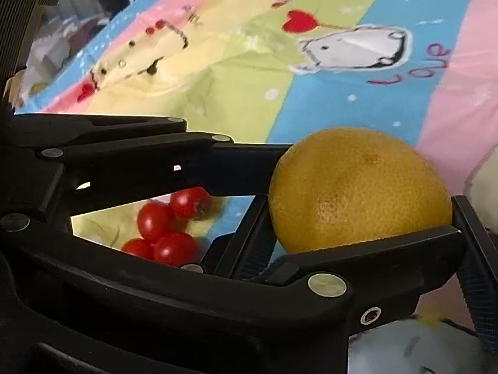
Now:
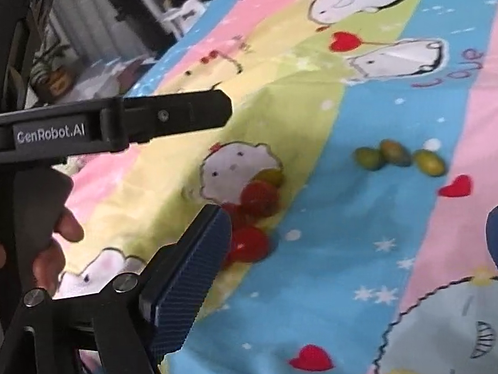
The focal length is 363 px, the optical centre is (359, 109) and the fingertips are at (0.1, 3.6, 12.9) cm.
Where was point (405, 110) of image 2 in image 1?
[357, 108]
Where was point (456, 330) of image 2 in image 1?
[397, 372]
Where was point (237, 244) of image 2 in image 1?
[162, 249]
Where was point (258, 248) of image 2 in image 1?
[186, 253]
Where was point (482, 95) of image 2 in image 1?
[445, 100]
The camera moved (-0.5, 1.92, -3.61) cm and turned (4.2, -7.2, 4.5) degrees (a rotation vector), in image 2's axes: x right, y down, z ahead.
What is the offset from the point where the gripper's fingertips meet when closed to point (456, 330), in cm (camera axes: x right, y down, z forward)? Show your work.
Same point in image 1: (397, 372)
Lens distortion: too large to triangulate
Estimated depth ≈ 17.0 cm
Right of the camera ≈ 5.4 cm
Down from the camera ≈ 12.3 cm
Offset = (right, down, depth) - fingertips = (5.4, 12.3, 17.0) - (0.1, 3.6, 12.9) = (5.3, 8.7, 4.1) cm
Between the fingers? no
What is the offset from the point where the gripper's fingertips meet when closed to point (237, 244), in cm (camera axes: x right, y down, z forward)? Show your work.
Same point in image 1: (162, 249)
Lens distortion: too large to triangulate
Estimated depth ≈ 24.9 cm
Right of the camera ≈ -9.2 cm
Down from the camera ≈ 10.2 cm
Offset = (right, down, depth) - fingertips = (-9.2, 10.2, 24.9) - (0.1, 3.6, 12.9) = (-9.3, 6.6, 12.0) cm
Between the fingers? no
